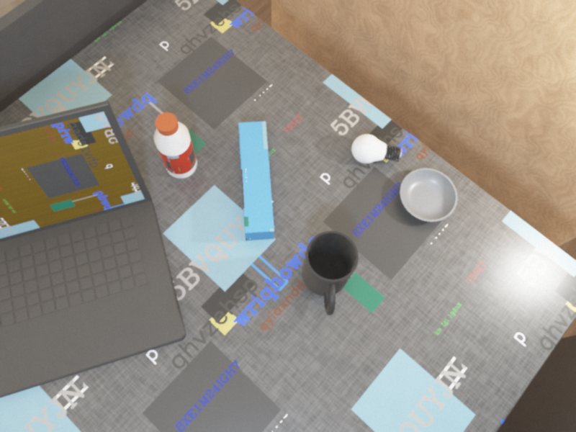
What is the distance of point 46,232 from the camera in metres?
0.773

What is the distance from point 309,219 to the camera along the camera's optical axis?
80.7 cm

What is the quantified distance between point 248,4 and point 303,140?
55.86 inches

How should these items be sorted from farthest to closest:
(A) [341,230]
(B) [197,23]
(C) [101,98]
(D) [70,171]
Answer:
(B) [197,23], (C) [101,98], (A) [341,230], (D) [70,171]

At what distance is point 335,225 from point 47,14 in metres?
0.576

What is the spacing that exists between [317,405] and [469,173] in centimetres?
76.2

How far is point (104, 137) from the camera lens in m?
0.668

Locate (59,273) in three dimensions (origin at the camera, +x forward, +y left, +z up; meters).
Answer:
(0.751, 0.335, -0.084)

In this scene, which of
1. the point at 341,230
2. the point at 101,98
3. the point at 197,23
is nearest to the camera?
the point at 341,230

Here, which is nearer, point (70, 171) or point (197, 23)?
point (70, 171)

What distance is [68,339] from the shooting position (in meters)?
0.720

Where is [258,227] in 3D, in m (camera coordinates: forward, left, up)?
(0.759, 0.044, -0.017)

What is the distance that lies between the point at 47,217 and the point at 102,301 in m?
0.149

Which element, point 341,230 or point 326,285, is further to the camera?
point 341,230

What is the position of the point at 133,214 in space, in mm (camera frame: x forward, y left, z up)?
(788, 237, 3)

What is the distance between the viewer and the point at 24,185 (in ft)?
2.263

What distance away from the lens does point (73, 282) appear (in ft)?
2.451

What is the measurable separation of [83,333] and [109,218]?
0.567 feet

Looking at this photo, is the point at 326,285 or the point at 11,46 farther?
the point at 11,46

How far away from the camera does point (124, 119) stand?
857 millimetres

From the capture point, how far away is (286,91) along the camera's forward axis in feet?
2.911

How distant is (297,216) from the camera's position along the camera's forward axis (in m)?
0.809

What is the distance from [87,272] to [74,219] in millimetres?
86
